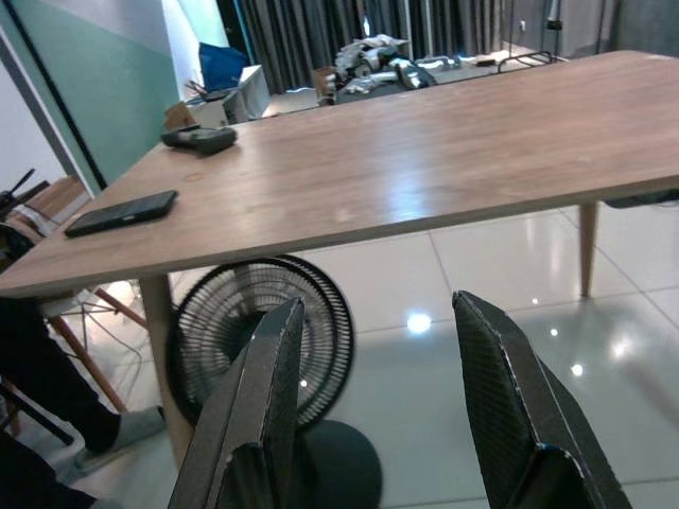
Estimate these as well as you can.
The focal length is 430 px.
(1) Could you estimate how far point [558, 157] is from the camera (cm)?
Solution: ~51.8 cm
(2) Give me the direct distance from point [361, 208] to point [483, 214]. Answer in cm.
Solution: ~13.5 cm
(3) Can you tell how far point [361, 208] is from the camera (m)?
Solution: ~0.499 m
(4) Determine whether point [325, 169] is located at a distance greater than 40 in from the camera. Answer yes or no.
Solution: no
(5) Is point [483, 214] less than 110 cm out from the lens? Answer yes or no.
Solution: yes
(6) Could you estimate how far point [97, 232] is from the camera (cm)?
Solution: ~60.6 cm
